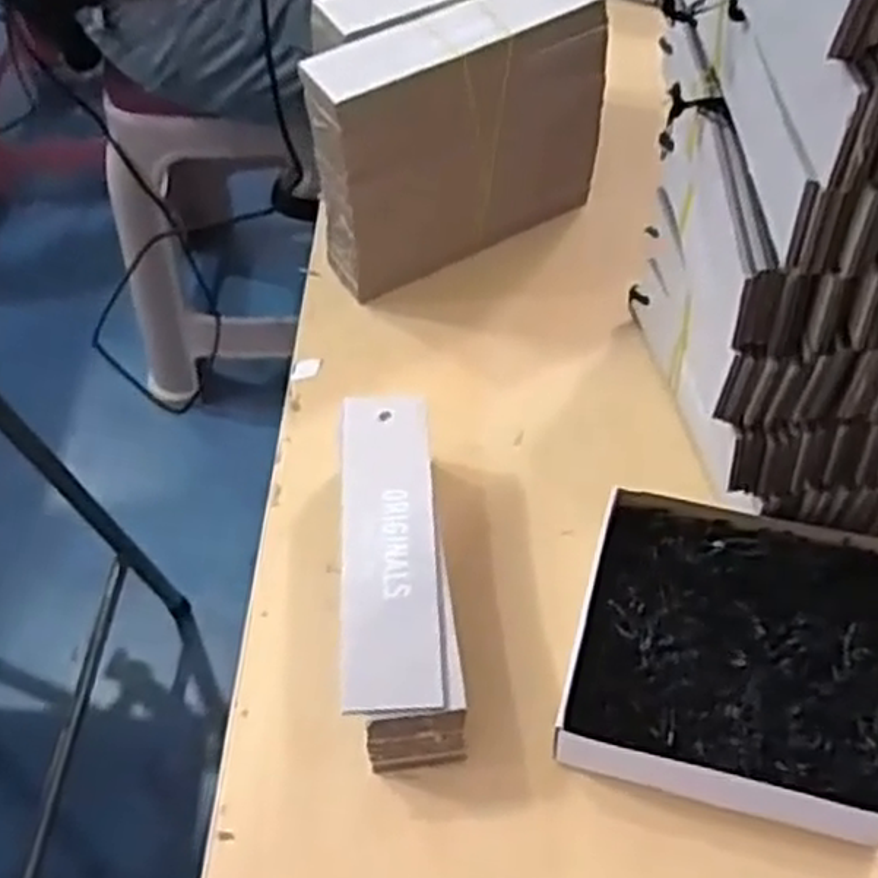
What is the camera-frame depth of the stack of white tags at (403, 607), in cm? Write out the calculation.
Edges: (363, 398), (412, 767)
Physical size across the line of sight ≈ 13.2 cm
Size in pixels = √((412 − 363)² + (767 − 398)²) = 372 px
Focal length ≈ 1030 px
Distance = focal length × physical size ÷ size in pixels = 1030 × 13.2 ÷ 372 = 36.5 cm
